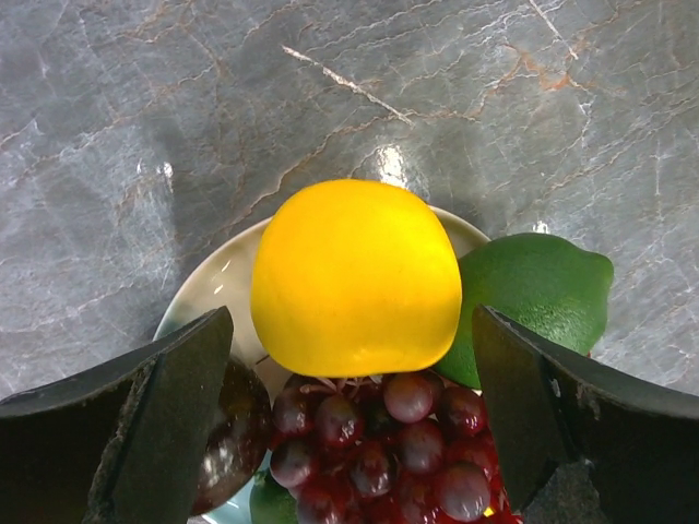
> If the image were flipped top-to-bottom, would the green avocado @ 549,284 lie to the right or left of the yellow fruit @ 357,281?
right
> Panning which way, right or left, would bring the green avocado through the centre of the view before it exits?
right
